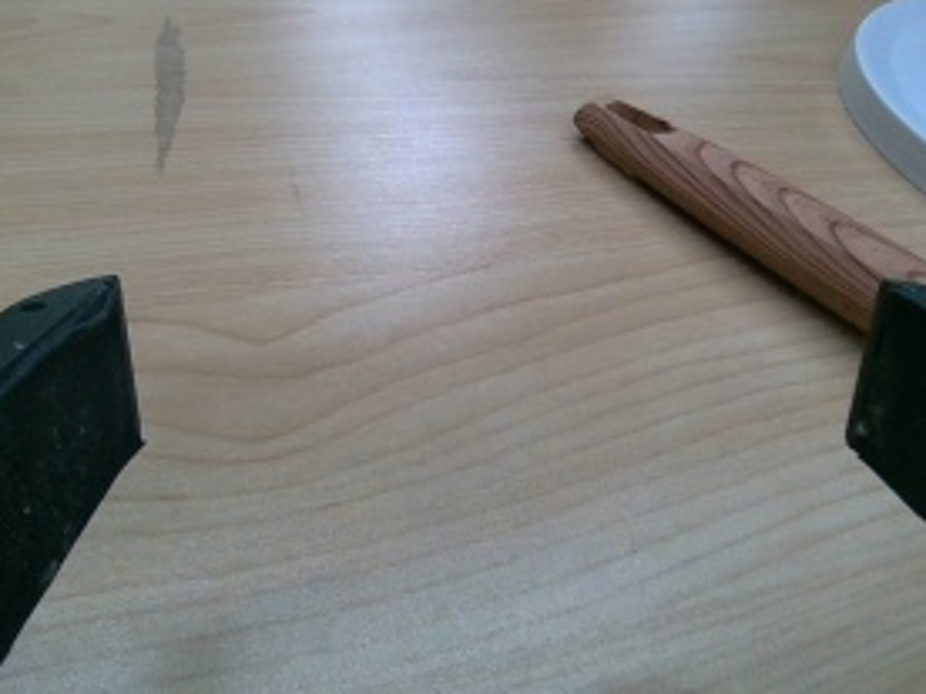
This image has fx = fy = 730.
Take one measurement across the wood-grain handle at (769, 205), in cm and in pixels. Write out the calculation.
Actual size ≈ 2.0 cm
Opposite edges: (745, 248), (783, 182)
Size in the image = √((783 − 745)² + (248 − 182)²) = 76 px
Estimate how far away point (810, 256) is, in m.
0.171
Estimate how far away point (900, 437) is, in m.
0.083
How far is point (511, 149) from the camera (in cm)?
21.7
